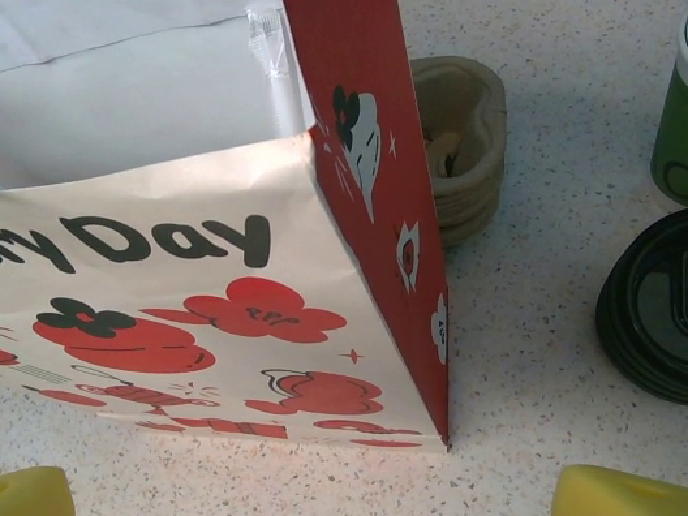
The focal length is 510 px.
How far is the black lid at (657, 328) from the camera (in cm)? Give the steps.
Physical size: about 8.6 cm
Endpoints: (657, 222), (657, 395)
Apparent size = 395 - 222 = 173 px
Distance from the camera = focal length * physical size / apparent size = 510 * 8.6 / 173 = 25.4 cm
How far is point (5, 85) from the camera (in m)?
0.22
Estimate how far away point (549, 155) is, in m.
0.36
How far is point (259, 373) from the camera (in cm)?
17.5
